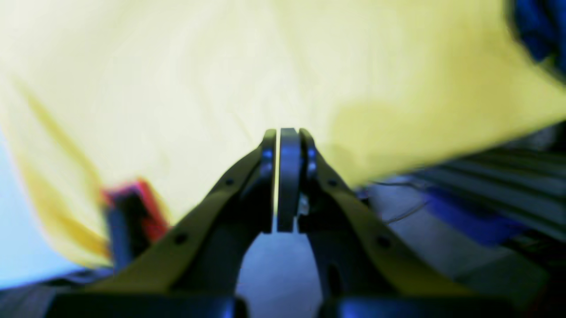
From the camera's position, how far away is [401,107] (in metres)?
0.183

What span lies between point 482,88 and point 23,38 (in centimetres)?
34.2

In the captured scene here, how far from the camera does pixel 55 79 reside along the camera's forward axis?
17.5cm

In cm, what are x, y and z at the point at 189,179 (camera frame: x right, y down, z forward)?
(-7.8, 1.5, 19.0)

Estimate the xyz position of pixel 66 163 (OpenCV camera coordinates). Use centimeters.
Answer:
(-17.3, 0.2, 18.5)

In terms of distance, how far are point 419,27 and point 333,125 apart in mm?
93

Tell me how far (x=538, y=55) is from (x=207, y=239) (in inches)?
10.21

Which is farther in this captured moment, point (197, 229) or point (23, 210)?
point (23, 210)

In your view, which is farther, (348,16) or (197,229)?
(348,16)

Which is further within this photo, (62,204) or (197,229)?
(62,204)

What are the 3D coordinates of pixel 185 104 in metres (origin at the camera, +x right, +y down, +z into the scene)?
(-0.077, -0.042, 0.180)

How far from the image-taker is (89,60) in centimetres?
17.2

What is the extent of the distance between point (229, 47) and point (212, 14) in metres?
0.025

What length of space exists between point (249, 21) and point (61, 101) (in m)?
0.153

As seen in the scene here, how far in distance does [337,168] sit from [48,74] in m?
0.228

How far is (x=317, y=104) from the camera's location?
0.182 m

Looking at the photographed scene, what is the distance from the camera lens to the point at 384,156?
0.622ft

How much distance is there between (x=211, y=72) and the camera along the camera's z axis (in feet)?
0.576

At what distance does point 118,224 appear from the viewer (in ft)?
0.541

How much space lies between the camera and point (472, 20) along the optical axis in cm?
17.1

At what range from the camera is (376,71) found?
0.583ft
